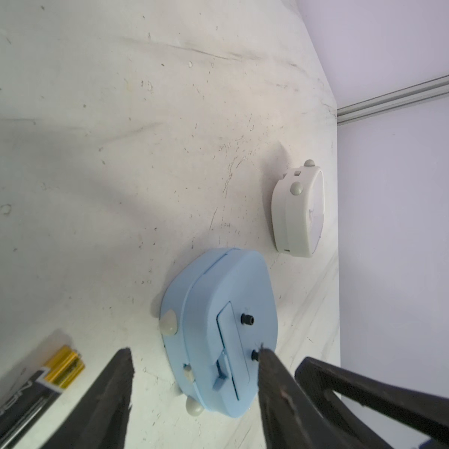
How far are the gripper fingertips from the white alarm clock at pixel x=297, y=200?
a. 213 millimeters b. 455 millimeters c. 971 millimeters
a
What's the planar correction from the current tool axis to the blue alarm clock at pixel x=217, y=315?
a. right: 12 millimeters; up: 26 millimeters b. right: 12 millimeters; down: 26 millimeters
b
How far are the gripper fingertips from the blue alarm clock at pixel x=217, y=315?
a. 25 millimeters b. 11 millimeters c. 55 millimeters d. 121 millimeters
c
